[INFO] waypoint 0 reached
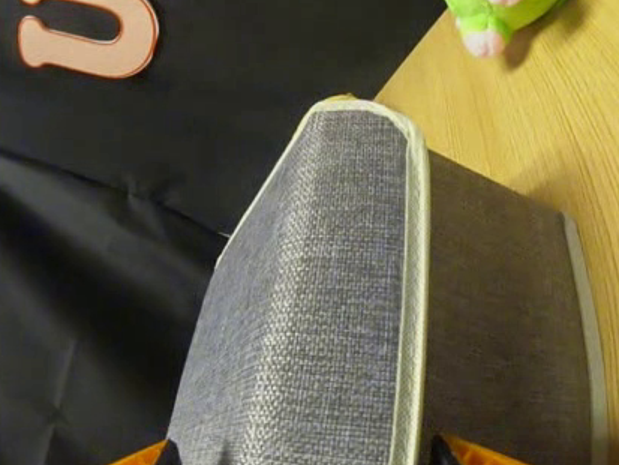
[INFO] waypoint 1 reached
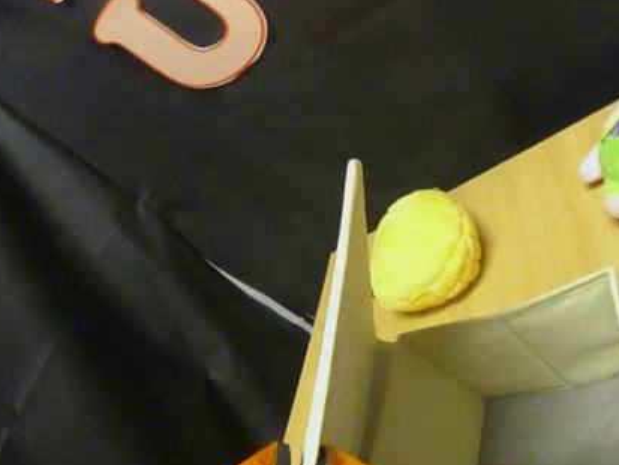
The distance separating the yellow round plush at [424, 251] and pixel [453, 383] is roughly twenty-two centimetres.
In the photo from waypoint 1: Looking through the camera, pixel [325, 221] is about one hundred five centimetres away.
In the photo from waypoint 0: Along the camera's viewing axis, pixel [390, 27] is sixty-nine centimetres out.
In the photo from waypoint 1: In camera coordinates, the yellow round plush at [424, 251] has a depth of sixty centimetres.
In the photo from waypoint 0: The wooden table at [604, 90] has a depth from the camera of twenty-eight centimetres.
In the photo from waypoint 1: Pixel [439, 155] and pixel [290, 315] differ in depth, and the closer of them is pixel [439, 155].
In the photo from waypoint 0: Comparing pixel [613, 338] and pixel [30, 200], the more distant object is pixel [30, 200].
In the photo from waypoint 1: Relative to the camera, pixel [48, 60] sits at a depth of eighty-eight centimetres.
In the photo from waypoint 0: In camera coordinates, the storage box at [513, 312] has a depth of twenty centimetres.
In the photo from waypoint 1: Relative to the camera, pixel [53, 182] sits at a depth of ninety-nine centimetres.
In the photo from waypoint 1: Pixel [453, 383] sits forty-three centimetres from the camera.
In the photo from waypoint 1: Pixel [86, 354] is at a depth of eighty-eight centimetres.
